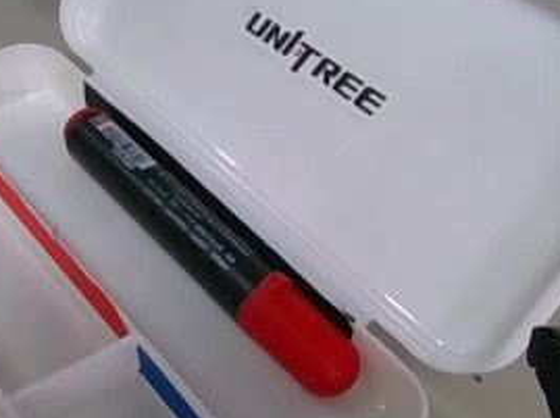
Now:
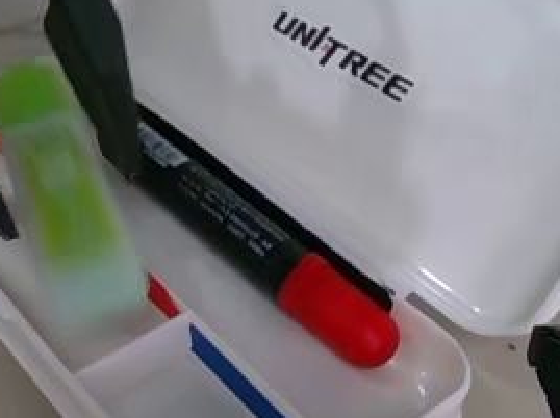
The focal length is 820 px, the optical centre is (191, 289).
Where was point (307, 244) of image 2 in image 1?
[269, 262]
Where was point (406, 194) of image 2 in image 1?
[373, 214]
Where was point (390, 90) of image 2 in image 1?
[362, 103]
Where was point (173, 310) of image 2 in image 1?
[122, 329]
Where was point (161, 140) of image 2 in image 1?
[130, 141]
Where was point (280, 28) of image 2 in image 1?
[253, 29]
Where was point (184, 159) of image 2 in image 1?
[151, 162]
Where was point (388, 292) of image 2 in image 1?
[348, 318]
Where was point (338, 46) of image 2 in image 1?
[311, 53]
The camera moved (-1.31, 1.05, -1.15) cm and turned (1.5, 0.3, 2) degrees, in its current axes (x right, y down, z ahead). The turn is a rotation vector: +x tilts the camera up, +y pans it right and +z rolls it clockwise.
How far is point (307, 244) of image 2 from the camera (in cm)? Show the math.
Match in image 1: (269, 262)
Lens distortion: small
With the camera's turn undone = (269, 262) rotated by (-1.5, -0.3, -2) degrees = (264, 281)
Shift in x = 264 - 307 = -43 px
Pixels from centre = 264 - 191 = 73 px
Depth = (focal length · move right - pixels from centre · move ahead) / shift = (820 · (-1.31) - 73 · (-1.15)) / (-43) = (-1074.2 - (-83.95)) / (-43) = -990.25 / (-43) = 23.0 cm
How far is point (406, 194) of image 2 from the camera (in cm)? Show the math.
Match in image 1: (373, 214)
Lens distortion: small
With the camera's turn undone = (373, 214) rotated by (-1.5, -0.3, -2) degrees = (366, 229)
Shift in x = 366 - 406 = -40 px
Pixels from centre = 366 - 191 = 175 px
Depth = (focal length · move right - pixels from centre · move ahead) / shift = (820 · (-1.31) - 175 · (-1.15)) / (-40) = (-1074.2 - (-201.25)) / (-40) = -872.95 / (-40) = 21.8 cm
